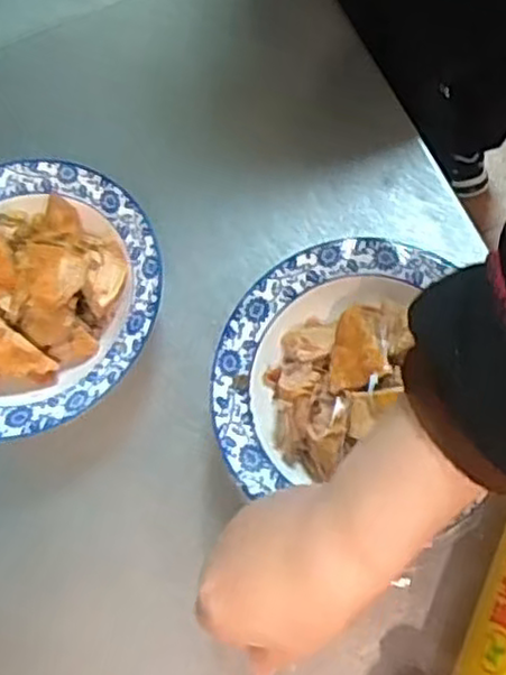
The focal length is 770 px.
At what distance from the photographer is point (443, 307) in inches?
12.62

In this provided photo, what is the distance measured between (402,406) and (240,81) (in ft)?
1.099

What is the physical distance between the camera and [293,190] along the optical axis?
54.1 cm

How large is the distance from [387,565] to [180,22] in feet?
1.413

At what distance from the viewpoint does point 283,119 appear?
55.5 cm

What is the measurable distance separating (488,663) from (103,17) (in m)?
0.498

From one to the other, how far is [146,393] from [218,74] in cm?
24.4

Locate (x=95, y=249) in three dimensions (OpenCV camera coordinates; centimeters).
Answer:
(-9.8, -5.9, 49.1)

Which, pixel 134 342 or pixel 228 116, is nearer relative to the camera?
pixel 134 342

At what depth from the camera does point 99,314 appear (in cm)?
48.6

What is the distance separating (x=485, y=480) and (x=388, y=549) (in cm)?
4.8

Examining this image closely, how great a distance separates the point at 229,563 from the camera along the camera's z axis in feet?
1.220

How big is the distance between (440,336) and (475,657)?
173 millimetres

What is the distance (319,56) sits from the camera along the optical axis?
55.0 centimetres

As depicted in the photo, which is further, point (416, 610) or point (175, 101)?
point (175, 101)

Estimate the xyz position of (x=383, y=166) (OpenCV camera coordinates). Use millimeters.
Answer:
(92, -122, 523)

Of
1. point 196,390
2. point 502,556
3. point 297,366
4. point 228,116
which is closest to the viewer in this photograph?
point 502,556

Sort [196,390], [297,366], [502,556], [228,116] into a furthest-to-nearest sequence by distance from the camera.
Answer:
[228,116] > [196,390] > [297,366] > [502,556]

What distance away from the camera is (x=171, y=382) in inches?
20.30

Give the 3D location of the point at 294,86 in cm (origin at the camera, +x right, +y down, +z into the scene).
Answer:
(3.1, -19.0, 55.4)

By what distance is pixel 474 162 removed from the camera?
1172mm

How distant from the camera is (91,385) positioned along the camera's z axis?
0.467 metres
